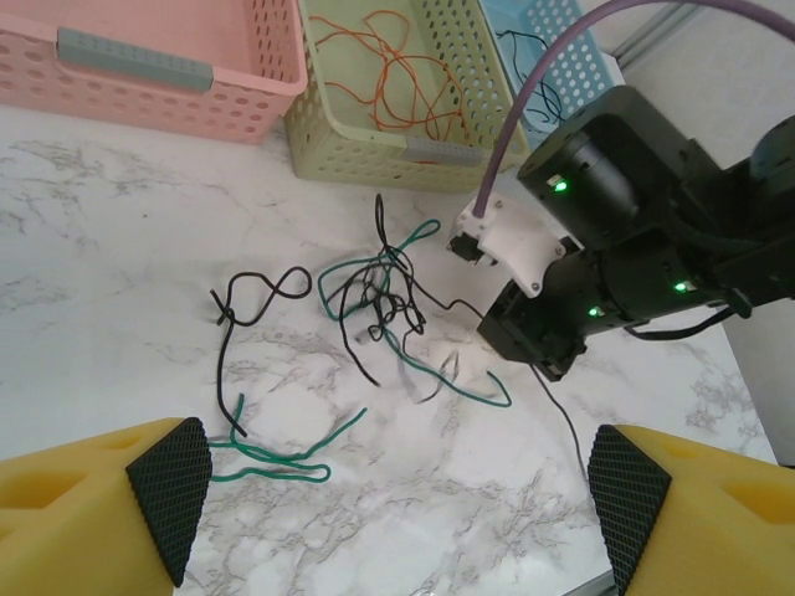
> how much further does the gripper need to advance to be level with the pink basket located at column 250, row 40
40.2 centimeters
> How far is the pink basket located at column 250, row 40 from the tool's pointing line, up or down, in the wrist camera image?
6.4 centimeters up
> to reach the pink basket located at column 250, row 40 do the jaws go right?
No
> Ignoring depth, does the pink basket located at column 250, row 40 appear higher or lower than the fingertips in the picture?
Higher
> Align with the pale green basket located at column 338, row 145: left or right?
Left
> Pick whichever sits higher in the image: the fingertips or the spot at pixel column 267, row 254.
The spot at pixel column 267, row 254
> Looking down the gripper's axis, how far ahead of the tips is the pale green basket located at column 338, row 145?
30.0 centimeters
